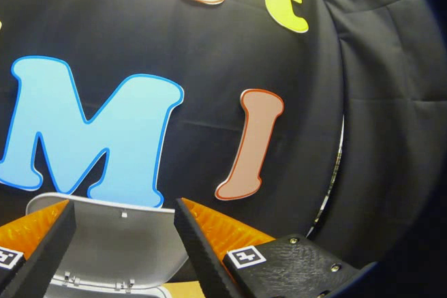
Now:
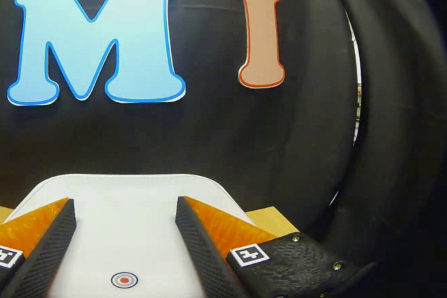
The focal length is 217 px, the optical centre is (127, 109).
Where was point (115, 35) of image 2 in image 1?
[108, 144]
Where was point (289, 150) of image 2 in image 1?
hidden
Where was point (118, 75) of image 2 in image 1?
[102, 182]
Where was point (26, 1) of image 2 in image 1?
[23, 74]
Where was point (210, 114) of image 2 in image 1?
hidden
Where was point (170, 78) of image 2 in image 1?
[150, 193]
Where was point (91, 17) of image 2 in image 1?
[88, 117]
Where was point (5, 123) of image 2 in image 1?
out of view
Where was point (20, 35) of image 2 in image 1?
[11, 109]
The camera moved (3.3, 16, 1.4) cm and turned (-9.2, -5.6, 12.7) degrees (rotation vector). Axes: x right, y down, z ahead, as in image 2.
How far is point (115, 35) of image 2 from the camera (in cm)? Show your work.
Match in image 1: (108, 144)
Lens distortion: too large to triangulate
Estimated depth ≈ 37.0 cm
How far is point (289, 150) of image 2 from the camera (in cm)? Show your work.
Match in image 1: hidden, so can't triangulate
Estimated depth ≈ 45.2 cm
